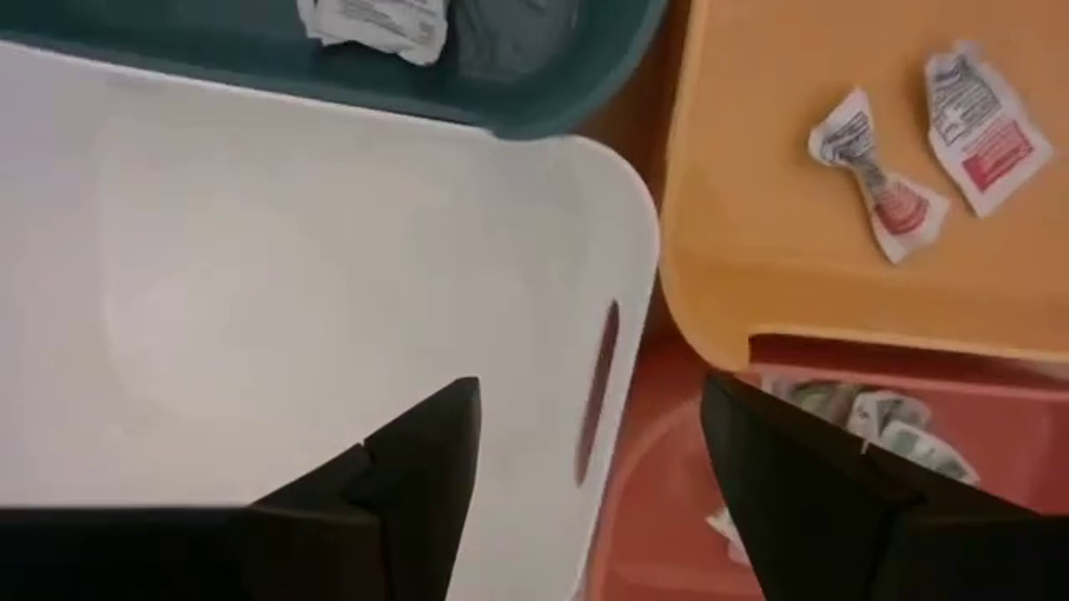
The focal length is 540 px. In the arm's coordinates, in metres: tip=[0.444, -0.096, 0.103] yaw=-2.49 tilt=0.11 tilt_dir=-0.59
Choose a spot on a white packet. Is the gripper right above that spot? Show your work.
White packet: pixel (993, 149)
Spot straight below the gripper: (573, 285)
Offset right in the image ≈ 0.151 m
Offset up in the image ≈ 0.052 m
Image right, in the arm's axes = (cos(yaw), sin(yaw)) = (cos(-2.49), sin(-2.49)) = (-0.795, -0.606)
Image up, in the arm's axes = (-sin(yaw), cos(yaw)) = (0.606, -0.795)
Move = offset right × image right + offset up × image up = 0.151 × (-0.795, -0.606) + 0.052 × (0.606, -0.795) = (-0.089, -0.133) m
Goal = tip + move = (0.444, -0.096) + (-0.089, -0.133) = (0.355, -0.229) m
Length of the move = √((-0.089)² + (-0.133)²) = 0.160 m
Lined up (within 0.02 m)? 0.160 ≥ 0.02, so no
